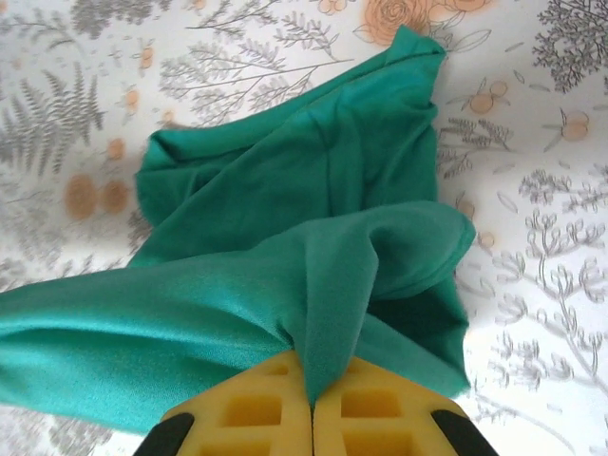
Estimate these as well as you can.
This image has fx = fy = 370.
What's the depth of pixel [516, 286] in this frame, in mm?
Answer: 198mm.
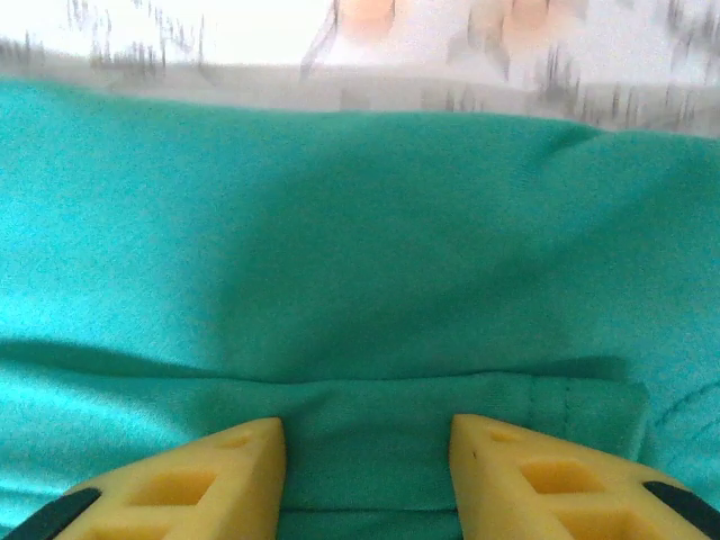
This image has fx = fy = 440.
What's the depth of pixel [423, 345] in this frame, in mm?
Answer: 88mm.
